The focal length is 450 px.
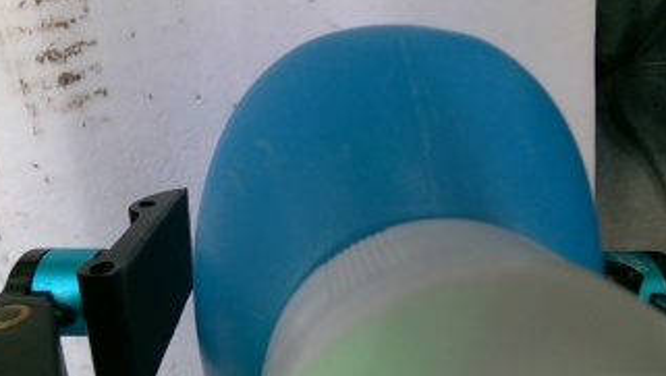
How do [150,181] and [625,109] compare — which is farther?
[625,109]

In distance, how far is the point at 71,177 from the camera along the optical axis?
0.664ft

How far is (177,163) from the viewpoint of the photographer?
0.206m

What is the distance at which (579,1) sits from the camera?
21.1 centimetres

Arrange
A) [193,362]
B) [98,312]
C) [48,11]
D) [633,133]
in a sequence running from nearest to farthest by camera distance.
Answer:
[98,312], [48,11], [193,362], [633,133]

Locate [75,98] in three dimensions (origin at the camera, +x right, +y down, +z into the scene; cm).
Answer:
(-11.8, -4.1, 19.7)

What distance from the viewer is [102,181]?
8.04 inches

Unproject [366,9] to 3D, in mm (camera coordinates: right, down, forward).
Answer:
(14, -78, 203)

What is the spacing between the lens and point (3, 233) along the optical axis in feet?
0.667

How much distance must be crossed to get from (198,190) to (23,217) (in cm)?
8.6

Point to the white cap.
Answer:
[478,356]

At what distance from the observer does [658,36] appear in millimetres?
355

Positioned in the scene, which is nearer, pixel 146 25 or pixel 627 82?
pixel 146 25

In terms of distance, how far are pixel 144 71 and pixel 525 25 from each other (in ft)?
0.566

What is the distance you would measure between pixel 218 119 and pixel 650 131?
1.109ft

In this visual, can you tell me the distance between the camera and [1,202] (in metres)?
0.201

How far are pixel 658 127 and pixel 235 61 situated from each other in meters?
0.332

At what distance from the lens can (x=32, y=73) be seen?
194mm
